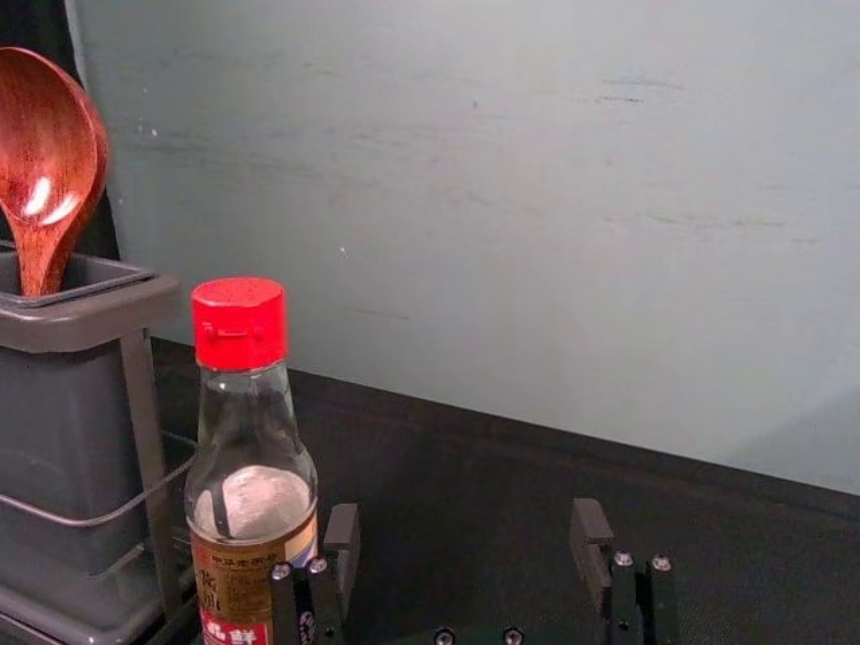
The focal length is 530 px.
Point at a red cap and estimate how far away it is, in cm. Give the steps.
Pixel: (239, 312)
Edges: (194, 325), (285, 322)
Span in pixels = √((285 − 194)² + (325 − 322)²) = 91 px
Actual span ≈ 2.8 cm
Distance = focal length × actual span / span in pixels = 530 × 2.8 / 91 = 16.3 cm
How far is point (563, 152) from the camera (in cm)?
63.8
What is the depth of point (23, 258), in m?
0.21
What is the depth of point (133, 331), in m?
0.19
